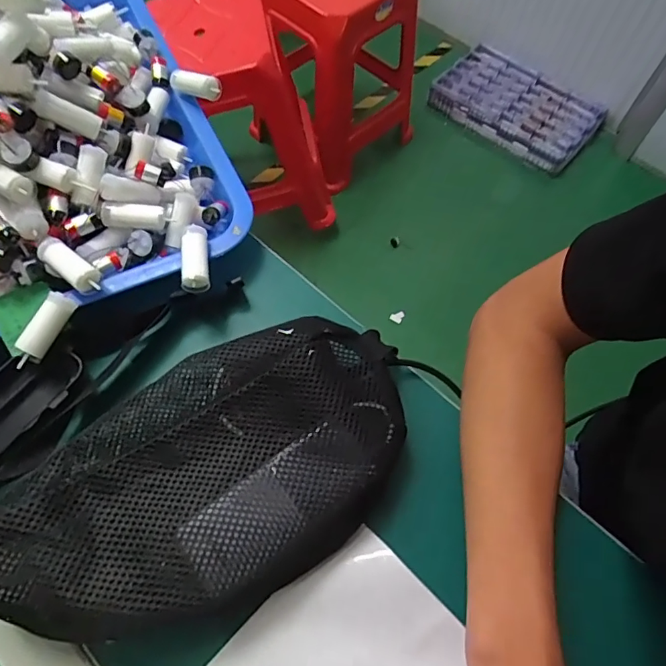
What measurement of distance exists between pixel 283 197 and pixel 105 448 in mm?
1015

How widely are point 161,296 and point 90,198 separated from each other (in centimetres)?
10.0

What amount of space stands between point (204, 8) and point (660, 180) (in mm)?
1445

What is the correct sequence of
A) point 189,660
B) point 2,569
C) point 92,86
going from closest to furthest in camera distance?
point 2,569 < point 189,660 < point 92,86

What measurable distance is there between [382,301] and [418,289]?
11.7 centimetres

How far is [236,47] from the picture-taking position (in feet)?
3.115

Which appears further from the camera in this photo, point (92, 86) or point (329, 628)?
point (92, 86)

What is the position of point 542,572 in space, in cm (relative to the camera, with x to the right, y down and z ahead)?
(13.1, 15.0, 30.3)

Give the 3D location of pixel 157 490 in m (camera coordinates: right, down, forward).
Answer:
(-0.111, 0.099, 0.306)

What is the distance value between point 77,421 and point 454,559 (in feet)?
0.994

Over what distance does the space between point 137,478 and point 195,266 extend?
16.2 centimetres

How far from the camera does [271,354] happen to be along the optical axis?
33.5cm

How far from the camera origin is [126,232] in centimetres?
41.9

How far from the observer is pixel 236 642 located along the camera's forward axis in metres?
0.317

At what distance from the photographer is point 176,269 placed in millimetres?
399

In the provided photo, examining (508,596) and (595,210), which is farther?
(595,210)

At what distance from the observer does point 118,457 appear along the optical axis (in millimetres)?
308

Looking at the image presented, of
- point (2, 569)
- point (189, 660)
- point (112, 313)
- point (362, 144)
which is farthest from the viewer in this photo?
point (362, 144)

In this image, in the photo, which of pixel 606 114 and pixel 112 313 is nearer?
pixel 112 313

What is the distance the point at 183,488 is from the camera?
0.308 metres

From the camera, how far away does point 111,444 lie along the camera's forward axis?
0.309 meters

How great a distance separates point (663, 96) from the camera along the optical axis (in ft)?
4.370

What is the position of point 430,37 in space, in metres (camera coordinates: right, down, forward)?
(0.350, -1.061, 1.738)
